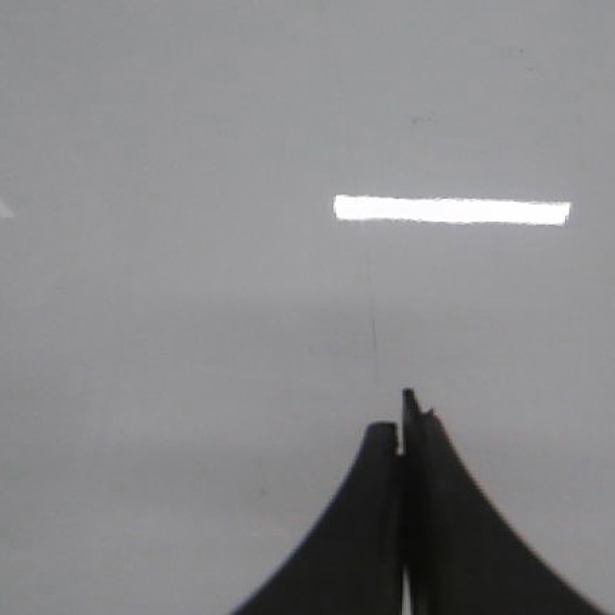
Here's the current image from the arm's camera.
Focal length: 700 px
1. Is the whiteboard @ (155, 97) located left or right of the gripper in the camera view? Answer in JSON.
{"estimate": "left"}
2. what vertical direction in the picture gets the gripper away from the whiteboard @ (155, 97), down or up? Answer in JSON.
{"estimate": "down"}
